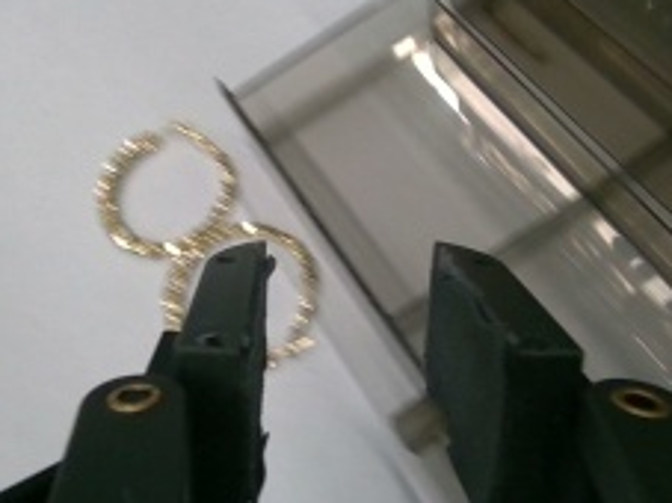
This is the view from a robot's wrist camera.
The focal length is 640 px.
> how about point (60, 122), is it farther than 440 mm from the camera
no
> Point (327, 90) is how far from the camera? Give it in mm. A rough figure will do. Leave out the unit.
200
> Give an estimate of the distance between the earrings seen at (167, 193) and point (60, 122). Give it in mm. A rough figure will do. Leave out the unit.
52
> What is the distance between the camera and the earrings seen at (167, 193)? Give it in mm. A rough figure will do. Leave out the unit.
194
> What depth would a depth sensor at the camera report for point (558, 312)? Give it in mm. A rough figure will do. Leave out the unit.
165
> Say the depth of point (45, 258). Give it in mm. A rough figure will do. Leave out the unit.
192
